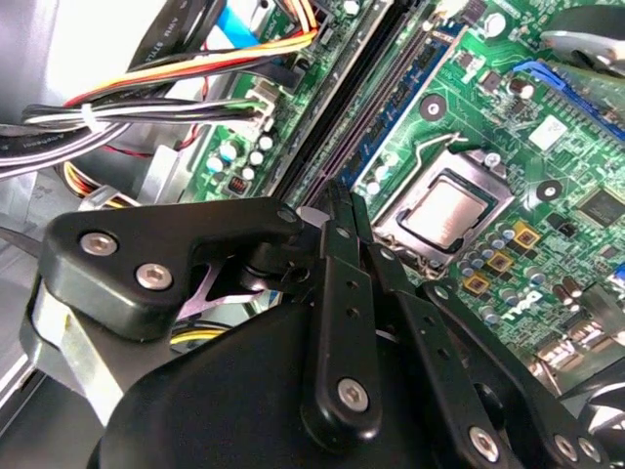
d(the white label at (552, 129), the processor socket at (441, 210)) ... 6.0 centimeters
